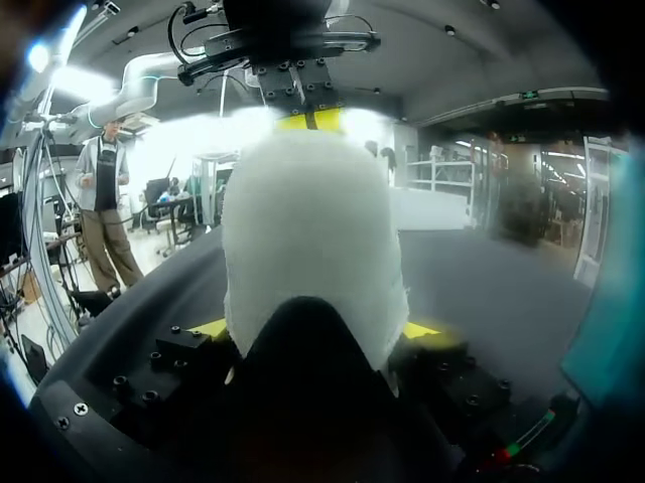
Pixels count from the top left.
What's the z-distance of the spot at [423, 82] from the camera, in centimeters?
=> approx. 292.2cm
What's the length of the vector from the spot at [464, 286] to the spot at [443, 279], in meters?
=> approx. 0.029m
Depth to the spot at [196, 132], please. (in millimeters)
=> approx. 3743mm
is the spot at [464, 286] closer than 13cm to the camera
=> no
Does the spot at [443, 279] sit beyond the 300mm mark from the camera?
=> no
